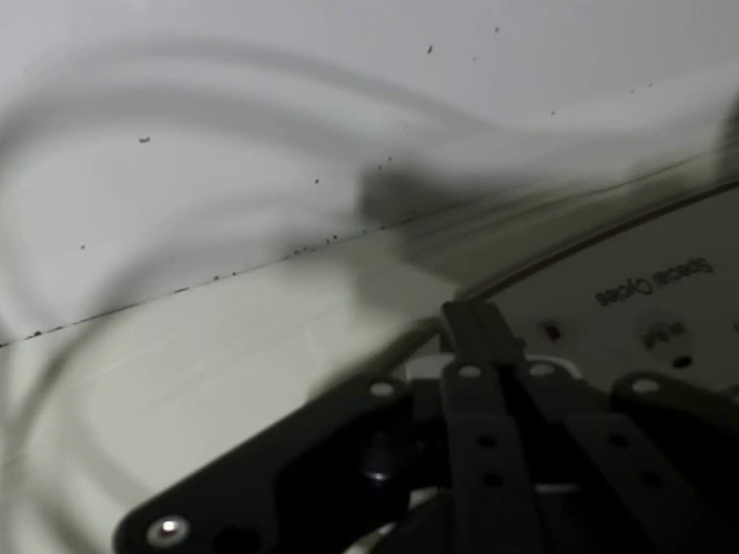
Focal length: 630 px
**Question:** What is the depth value of the spot at pixel column 599, row 96?
[1] 8.5 inches [2] 5.3 inches
**Answer:** [1]

**Question:** Of the spot at pixel column 500, row 221 and the spot at pixel column 431, row 383, which has the smaller depth?
[1] the spot at pixel column 500, row 221 [2] the spot at pixel column 431, row 383
**Answer:** [2]

**Question:** How far off is the spot at pixel column 309, row 355 from whoever took this picture?
[1] 1.4 inches [2] 4.3 inches [3] 2.4 inches [4] 7.5 inches
**Answer:** [4]

**Question:** is the spot at pixel column 179, row 364 nearer to camera compared to the spot at pixel column 728, row 38
[1] No [2] Yes
**Answer:** [2]

**Question:** how far is it the spot at pixel column 599, row 96 to the spot at pixel column 728, row 38
[1] 4.1 inches [2] 2.0 inches [3] 2.9 inches
**Answer:** [2]

**Question:** So is the spot at pixel column 139, row 301 further from the camera than 10 inches, would you say?
[1] No [2] Yes
**Answer:** [1]

